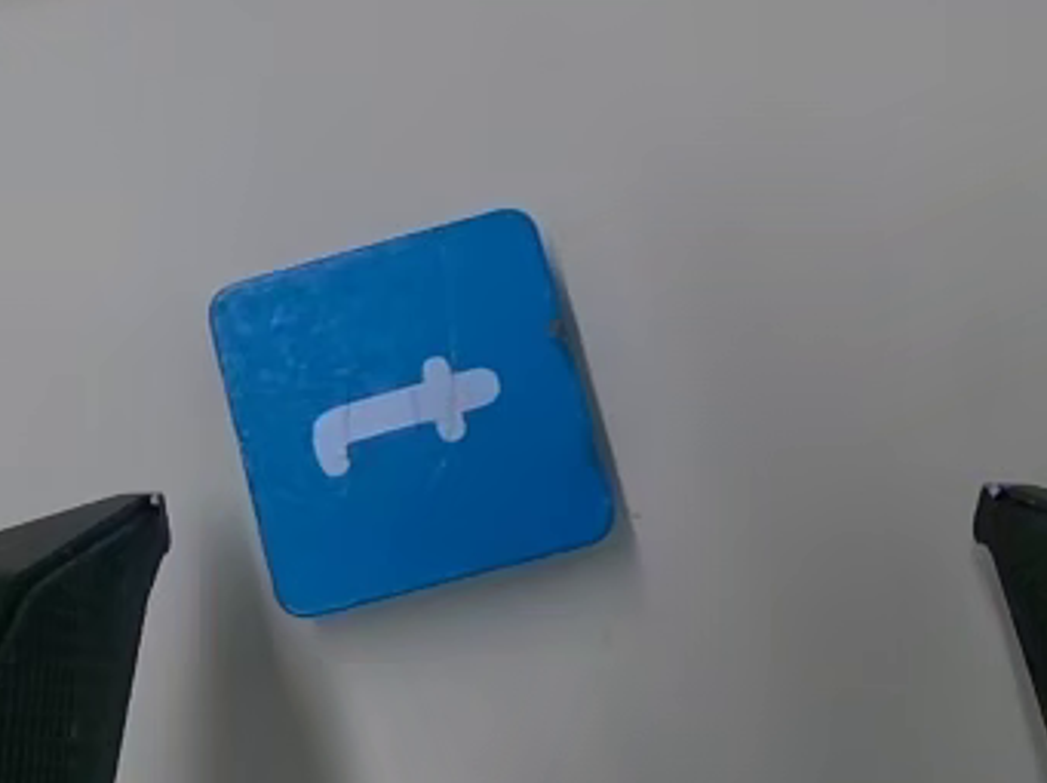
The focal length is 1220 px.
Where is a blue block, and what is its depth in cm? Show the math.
Pixel: (412, 416)
Opposite edges: (243, 456), (575, 369)
Span in pixels = sqrt((575 - 243)**2 + (456 - 369)**2) = 343 px
Physical span ~ 3.2 cm
Distance from the camera = focal length * physical span / span in pixels = 1220 * 3.2 / 343 = 11.4 cm
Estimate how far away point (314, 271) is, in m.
0.115
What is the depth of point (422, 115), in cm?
13.3
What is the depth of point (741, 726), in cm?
12.0
